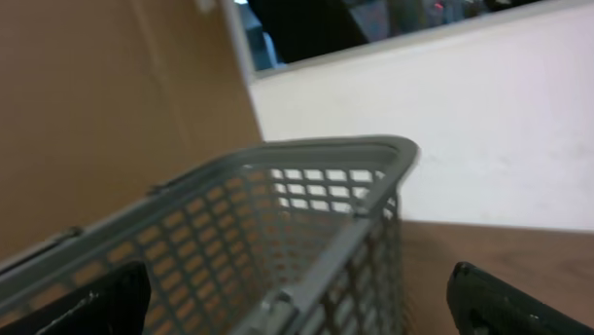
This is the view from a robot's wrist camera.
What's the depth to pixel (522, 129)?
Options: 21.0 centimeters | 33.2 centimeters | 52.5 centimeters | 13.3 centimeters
52.5 centimeters
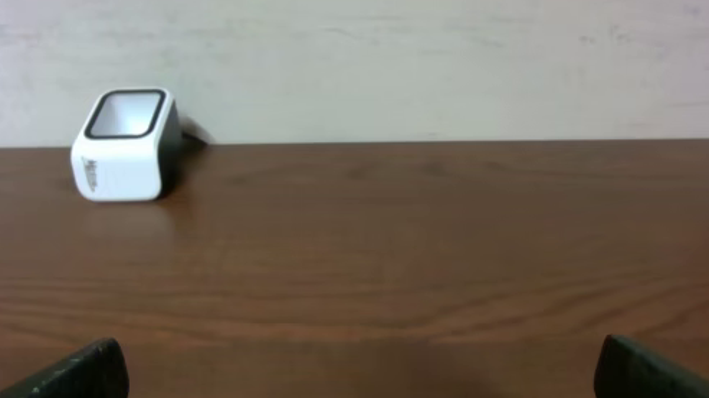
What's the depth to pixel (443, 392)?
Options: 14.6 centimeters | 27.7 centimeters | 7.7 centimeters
27.7 centimeters
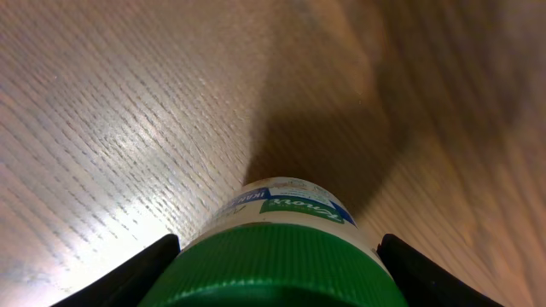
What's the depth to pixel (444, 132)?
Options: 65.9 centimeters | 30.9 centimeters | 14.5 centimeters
14.5 centimeters
